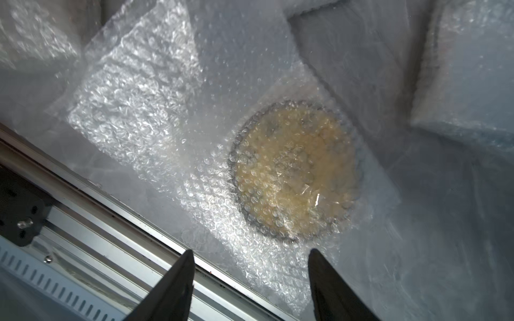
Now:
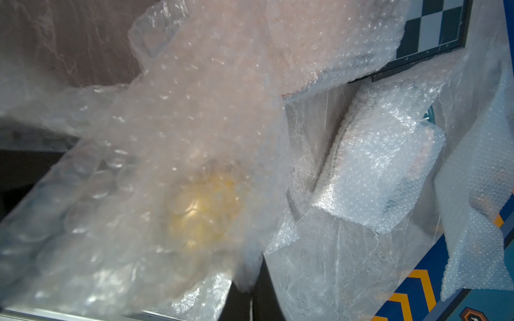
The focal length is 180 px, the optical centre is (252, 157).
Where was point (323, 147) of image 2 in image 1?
[412, 54]
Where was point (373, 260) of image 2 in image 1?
out of view
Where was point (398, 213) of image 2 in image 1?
out of view
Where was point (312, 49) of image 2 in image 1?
out of view
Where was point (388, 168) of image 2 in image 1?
out of view
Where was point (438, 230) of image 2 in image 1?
out of view
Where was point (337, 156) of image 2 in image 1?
[438, 41]
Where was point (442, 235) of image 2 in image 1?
out of view
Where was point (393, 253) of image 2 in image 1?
out of view
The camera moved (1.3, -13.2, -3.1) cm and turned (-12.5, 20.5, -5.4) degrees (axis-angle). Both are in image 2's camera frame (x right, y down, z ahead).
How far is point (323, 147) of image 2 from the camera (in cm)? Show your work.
Match in image 1: (412, 54)
Lens distortion: small, but non-square pixels can throw off triangulation
Depth: about 26.7 cm
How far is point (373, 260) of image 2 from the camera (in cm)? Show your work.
Match in image 1: out of view, so can't triangulate
Depth: about 39.4 cm
